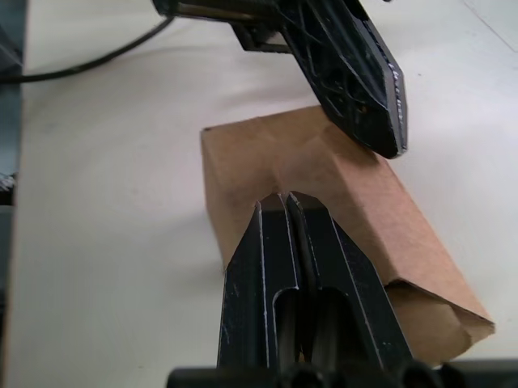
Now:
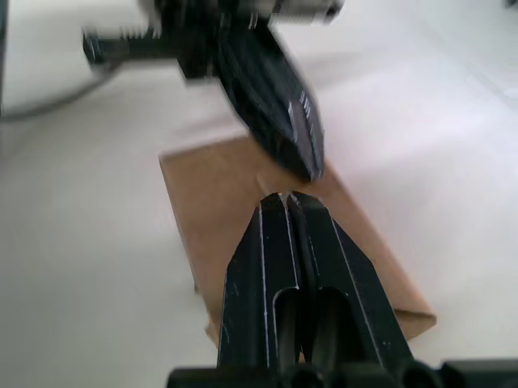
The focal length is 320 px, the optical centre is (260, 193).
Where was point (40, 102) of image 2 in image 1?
[66, 64]
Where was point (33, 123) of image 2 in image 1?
[58, 86]
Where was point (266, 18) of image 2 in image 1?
out of view
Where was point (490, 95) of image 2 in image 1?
out of view
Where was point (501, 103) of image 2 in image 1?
out of view
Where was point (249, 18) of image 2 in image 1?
out of view
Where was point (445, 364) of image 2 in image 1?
on the gripper
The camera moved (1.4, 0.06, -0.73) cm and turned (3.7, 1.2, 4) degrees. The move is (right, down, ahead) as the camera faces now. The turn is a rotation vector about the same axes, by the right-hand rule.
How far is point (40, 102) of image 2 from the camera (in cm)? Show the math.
In image 1: (66, 64)
Lens distortion: small
With the camera's turn undone = (66, 64) rotated by (-3.7, -1.2, -4) degrees = (53, 100)
Disparity in x = 53 - 40 = 13 px
Pixels from centre = 53 - 260 = -207 px
Depth = (focal length * move right - pixels from centre * move ahead) / disparity = (320 * 1.4 - (-207) * (-0.73)) / 13 = (448 - 151.11) / 13 = 296.89 / 13 = 22.8 cm
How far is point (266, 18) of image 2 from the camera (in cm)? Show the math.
In image 1: out of view, so can't triangulate
Depth ~ 13.1 cm
